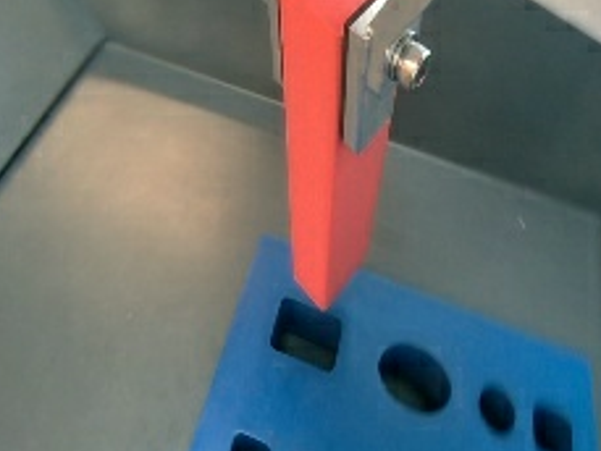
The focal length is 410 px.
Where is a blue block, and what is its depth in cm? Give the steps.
Location: (452, 410)
Opposite edges: (216, 376), (589, 376)
Size in pixels = 589 − 216 = 373 px
True size ≈ 23.8 cm
Distance = focal length × true size ÷ size in pixels = 410 × 23.8 ÷ 373 = 26.2 cm
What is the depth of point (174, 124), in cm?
41.0
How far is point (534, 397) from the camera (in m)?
0.254
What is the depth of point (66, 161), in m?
0.384
